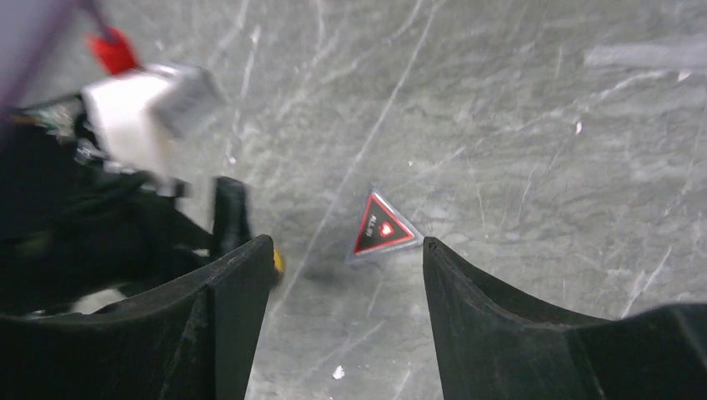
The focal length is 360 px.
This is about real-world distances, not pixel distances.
Q: What's the as-the-crow-flies distance from the spot at pixel (566, 272) to the spot at pixel (331, 64)?
A: I'd say 0.289 m.
Q: What depth would a depth sensor at the camera report for the spot at pixel (203, 169)?
A: The camera is 0.410 m from the spot at pixel (203, 169).
Q: The spot at pixel (566, 272) — depth?
A: 0.246 m, roughly.
Q: Tell me the distance from the camera to the spot at pixel (353, 182).
A: 0.330 m or so.
Q: Find the depth of the spot at pixel (162, 30).
A: It's 0.523 m away.
Q: The spot at pixel (340, 17) or the spot at pixel (371, 161), farther from camera?
A: the spot at pixel (340, 17)
